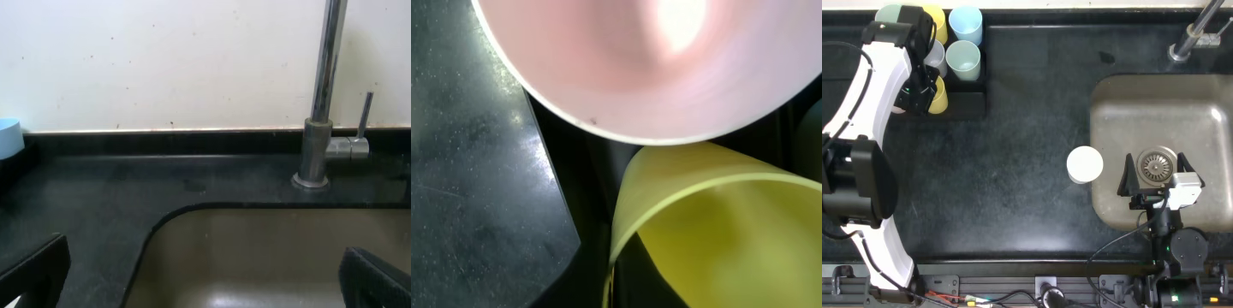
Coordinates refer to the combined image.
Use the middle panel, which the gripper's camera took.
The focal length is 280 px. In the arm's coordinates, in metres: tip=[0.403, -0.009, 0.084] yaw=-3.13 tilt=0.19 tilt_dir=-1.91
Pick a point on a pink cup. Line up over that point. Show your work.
Pink cup: pixel (672, 51)
Spot straight below the gripper: (597, 184)
Error right in the picture ≈ 0.035 m
Error up in the picture ≈ 0.071 m
Picture right, in the arm's axes = (cos(yaw), sin(yaw)) = (cos(-3.13), sin(-3.13)) = (-1.000, -0.012)
Picture up, in the arm's axes = (-sin(yaw), cos(yaw)) = (0.012, -1.000)
Move = error right × picture right + error up × picture up = 0.035 × (-1.000, -0.012) + 0.071 × (0.012, -1.000) = (-0.034, -0.071) m
New position = tip + move = (0.403, -0.009) + (-0.034, -0.071) = (0.369, -0.080) m
Length of the move = √((-0.034)² + (-0.071)²) = 0.079 m
Lined up before moving (within 0.02 m)? 0.079 ≥ 0.02, so no
